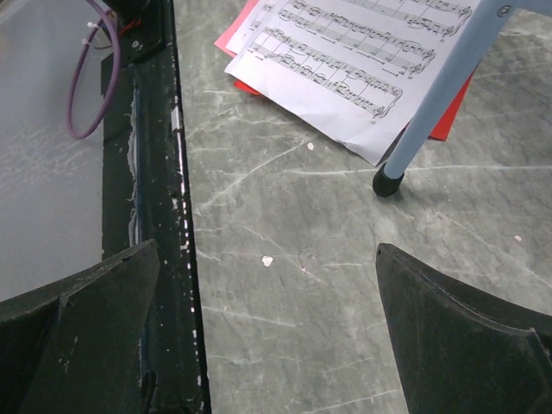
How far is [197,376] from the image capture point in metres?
0.31

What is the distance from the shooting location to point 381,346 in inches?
10.05

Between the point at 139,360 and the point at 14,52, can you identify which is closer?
the point at 139,360

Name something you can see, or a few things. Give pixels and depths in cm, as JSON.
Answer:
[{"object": "white sheet-music page", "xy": [338, 60], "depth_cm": 33.5}, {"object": "rubber-tipped tripod leg", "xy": [435, 101], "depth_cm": 19.1}]

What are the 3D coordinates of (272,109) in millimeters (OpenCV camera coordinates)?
(-3, -95, 365)

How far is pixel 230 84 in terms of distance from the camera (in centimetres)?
40.3

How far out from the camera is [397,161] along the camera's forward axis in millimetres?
244

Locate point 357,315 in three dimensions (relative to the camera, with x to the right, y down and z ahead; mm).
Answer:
(59, 78, 269)

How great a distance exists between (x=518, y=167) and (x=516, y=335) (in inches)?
9.10

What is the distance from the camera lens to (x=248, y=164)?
35.8 centimetres

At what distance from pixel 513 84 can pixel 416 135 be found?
0.371ft

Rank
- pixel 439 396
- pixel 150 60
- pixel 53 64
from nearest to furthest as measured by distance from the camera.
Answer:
pixel 439 396 → pixel 150 60 → pixel 53 64

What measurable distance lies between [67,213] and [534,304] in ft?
1.58

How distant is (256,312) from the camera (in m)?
0.31

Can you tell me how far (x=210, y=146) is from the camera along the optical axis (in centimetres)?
38.8

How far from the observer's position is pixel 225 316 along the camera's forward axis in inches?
12.57

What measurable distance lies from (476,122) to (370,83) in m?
0.09

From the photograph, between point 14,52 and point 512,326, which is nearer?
point 512,326
